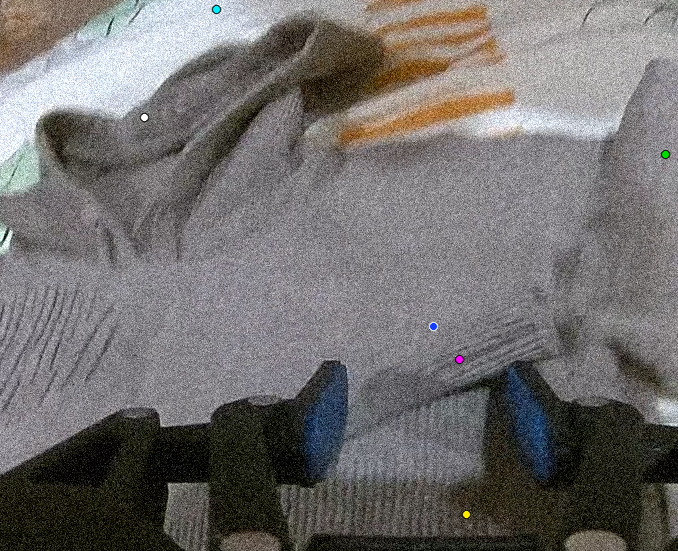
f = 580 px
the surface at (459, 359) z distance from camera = 16.0 centimeters
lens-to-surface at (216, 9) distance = 54.8 centimeters
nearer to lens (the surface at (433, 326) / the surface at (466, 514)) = the surface at (466, 514)
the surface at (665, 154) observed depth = 16.5 centimeters
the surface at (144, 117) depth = 35.1 centimeters
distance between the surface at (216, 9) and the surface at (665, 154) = 50.6 centimeters
